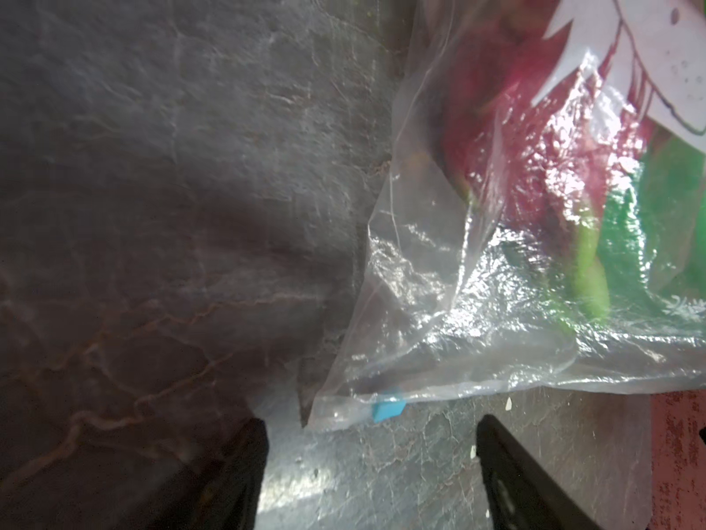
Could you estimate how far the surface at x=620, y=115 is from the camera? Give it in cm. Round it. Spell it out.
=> Nine centimetres.
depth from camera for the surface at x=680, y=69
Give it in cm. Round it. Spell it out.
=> Nine centimetres.
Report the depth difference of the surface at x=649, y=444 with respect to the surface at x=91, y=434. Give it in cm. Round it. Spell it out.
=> Forty-five centimetres.
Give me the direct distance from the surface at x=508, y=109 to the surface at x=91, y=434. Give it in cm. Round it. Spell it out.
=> Fifteen centimetres.
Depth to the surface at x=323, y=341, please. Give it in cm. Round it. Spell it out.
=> Twelve centimetres.
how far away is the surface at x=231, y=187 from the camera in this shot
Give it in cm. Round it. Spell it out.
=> Ten centimetres.
